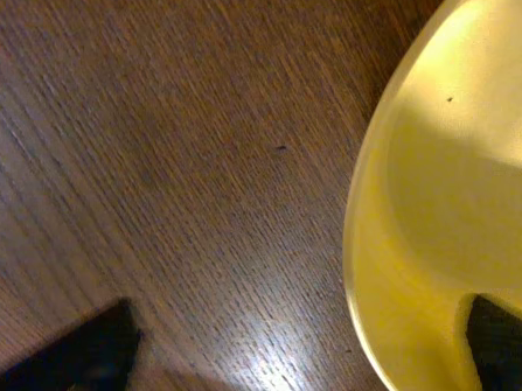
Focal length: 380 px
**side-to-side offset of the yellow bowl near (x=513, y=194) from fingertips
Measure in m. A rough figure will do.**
right 0.06 meters

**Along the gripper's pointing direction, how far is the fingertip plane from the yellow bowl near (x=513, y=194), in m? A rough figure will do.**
approximately 0.02 meters

